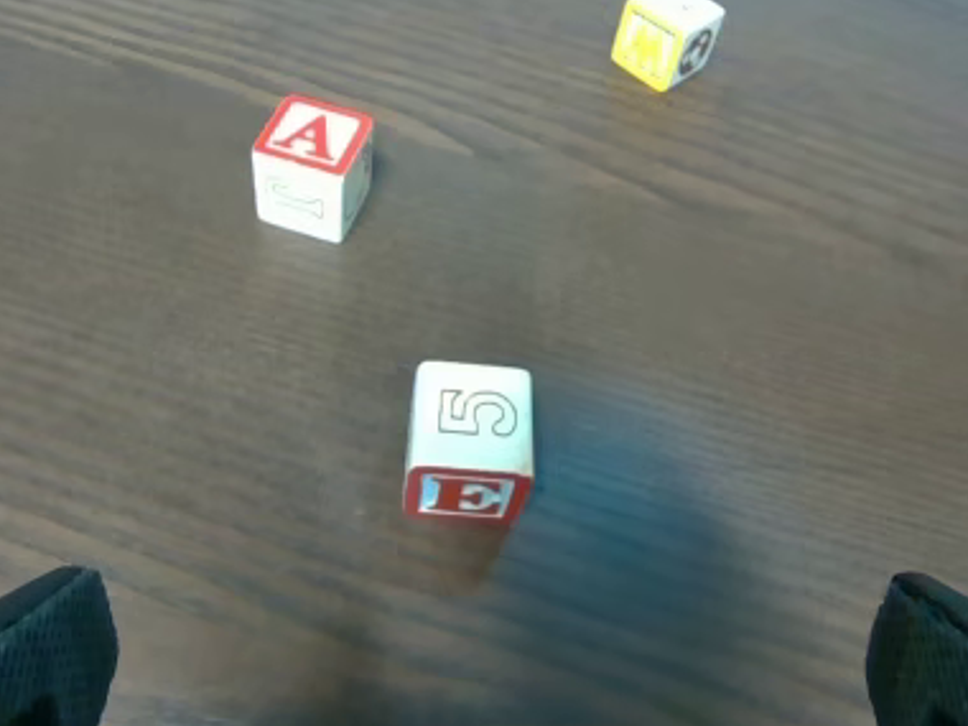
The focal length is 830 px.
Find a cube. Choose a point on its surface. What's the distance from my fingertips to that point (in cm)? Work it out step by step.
Where the fingertips would meet: at (477, 615), depth ≈ 9.5 cm
Cube: at (312, 151), depth ≈ 25.1 cm
Ahead = object depth − fingertip depth = 25.1 − 9.5 = 15.6 cm
Right of the fingertips ≈ -5.2 cm
Down from the fingertips ≈ -8.6 cm
Straight-line distance = √(ahead² + right² + down²) = √(15.6² + (-5.2)² + (-8.6)²) = 18.6 cm
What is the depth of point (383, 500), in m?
0.221
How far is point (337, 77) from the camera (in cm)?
32.2
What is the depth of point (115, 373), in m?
0.231
